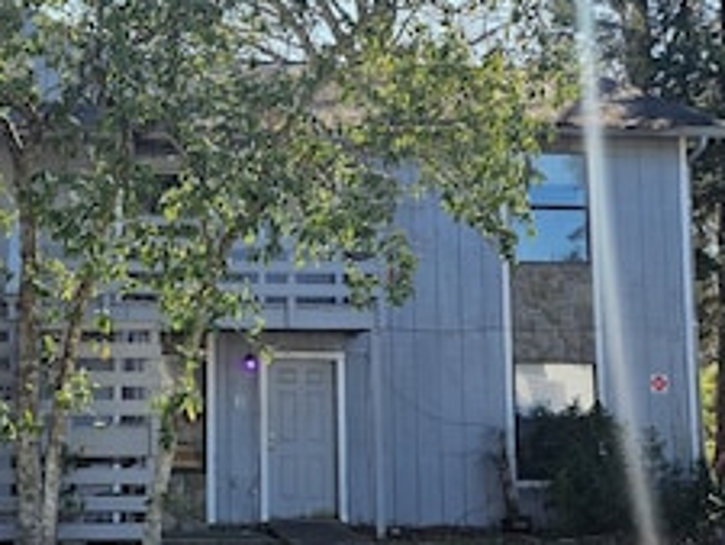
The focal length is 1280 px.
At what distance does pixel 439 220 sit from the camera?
1676 cm

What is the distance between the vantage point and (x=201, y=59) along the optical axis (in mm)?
10011

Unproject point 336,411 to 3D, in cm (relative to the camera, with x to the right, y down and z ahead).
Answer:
(-35, 173, 1633)

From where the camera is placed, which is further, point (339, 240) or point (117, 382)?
point (117, 382)

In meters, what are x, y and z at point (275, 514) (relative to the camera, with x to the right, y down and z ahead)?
(-1.09, 2.98, 15.94)

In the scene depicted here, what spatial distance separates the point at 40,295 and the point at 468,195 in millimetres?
3735

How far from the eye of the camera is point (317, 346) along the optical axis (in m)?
16.3

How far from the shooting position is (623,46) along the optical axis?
20541 mm

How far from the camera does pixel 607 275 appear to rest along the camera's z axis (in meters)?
17.1

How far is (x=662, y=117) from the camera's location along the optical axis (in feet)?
57.4

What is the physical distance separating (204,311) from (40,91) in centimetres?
229

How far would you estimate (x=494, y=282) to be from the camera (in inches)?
663

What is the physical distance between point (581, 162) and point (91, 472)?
8.11 meters

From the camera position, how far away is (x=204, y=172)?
387 inches

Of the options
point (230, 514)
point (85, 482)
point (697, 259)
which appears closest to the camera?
point (85, 482)

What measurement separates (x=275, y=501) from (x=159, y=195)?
22.4 feet

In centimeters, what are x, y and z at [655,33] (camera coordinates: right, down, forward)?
(431, -361, 2053)

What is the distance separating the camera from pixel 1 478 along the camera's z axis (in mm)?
11617

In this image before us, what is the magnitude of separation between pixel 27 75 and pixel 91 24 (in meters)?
0.65

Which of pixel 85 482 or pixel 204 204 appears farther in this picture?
pixel 85 482

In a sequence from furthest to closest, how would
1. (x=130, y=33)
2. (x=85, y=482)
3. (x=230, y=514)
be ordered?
1. (x=230, y=514)
2. (x=85, y=482)
3. (x=130, y=33)

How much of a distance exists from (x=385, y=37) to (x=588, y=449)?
6925 millimetres

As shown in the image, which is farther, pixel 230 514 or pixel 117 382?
pixel 230 514
